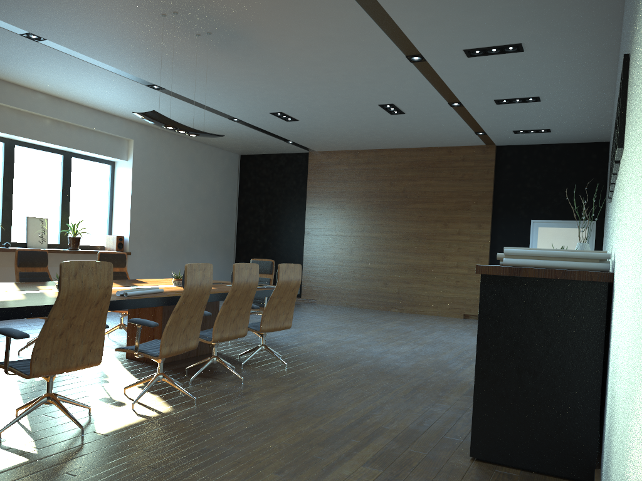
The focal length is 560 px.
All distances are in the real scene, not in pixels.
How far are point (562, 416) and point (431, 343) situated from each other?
16.3 ft

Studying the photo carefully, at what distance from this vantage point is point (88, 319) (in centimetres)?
367

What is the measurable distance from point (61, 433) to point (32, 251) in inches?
132

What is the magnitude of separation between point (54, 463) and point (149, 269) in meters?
9.16

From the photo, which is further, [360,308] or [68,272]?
[360,308]

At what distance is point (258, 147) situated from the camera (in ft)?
44.0

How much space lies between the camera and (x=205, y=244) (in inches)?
535

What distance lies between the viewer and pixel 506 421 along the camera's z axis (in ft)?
11.2

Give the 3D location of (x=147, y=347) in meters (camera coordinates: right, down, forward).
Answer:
(-1.39, 0.65, 4.44)

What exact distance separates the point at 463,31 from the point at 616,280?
13.7ft

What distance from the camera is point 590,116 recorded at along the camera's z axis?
9.05 metres

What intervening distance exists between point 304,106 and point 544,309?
698cm

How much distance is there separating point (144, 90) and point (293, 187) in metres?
5.48

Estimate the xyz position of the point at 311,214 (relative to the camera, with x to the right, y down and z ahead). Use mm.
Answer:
(-222, -1263, 13573)

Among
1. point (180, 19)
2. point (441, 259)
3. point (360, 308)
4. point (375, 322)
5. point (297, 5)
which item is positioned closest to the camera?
point (297, 5)

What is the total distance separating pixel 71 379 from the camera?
4.96 meters

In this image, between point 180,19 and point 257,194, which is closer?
point 180,19

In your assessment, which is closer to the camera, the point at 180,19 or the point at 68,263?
the point at 68,263

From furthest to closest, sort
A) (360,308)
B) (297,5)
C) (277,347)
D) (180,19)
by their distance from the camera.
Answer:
1. (360,308)
2. (277,347)
3. (180,19)
4. (297,5)

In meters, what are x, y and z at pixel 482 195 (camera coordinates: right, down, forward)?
(3.42, -1.51, 11.76)

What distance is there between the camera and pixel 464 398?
5.07 metres

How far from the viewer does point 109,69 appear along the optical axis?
7.99m

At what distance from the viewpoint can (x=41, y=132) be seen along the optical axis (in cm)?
961
